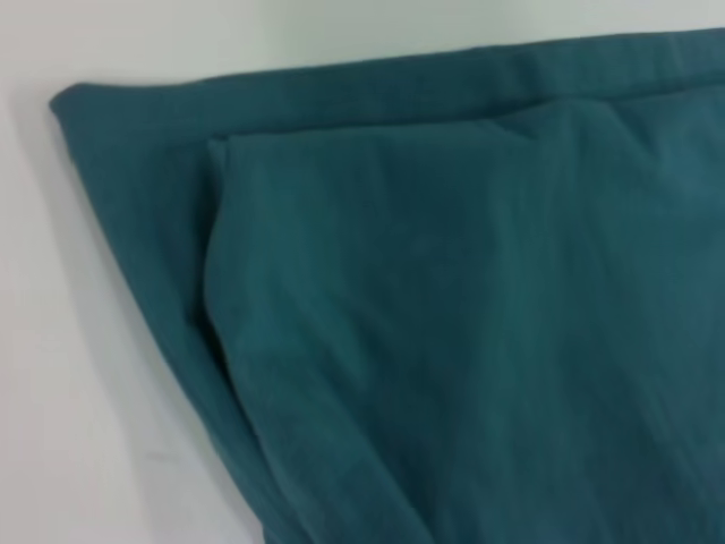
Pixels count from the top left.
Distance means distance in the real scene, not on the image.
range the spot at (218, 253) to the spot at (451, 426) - 86 millimetres.
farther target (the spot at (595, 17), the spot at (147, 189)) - The spot at (595, 17).
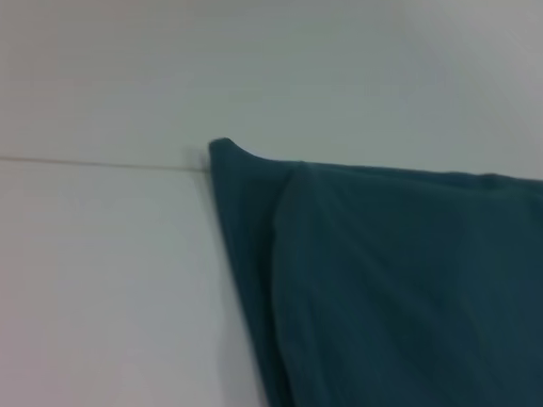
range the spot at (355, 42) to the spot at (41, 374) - 398 millimetres.
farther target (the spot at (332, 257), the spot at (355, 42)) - The spot at (355, 42).
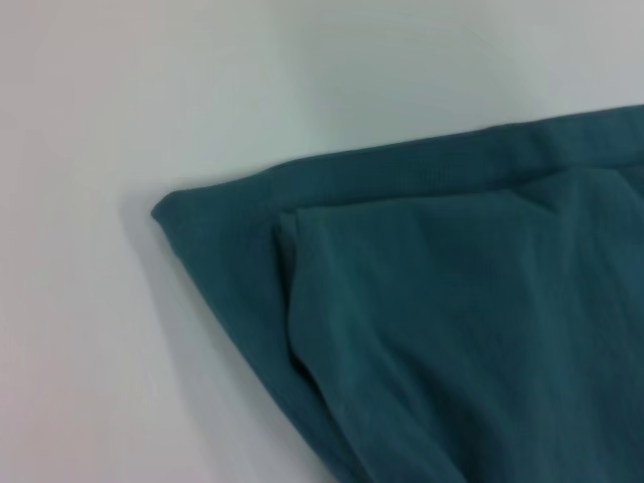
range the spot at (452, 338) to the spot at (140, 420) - 108 millimetres.
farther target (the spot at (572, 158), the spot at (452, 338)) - The spot at (572, 158).
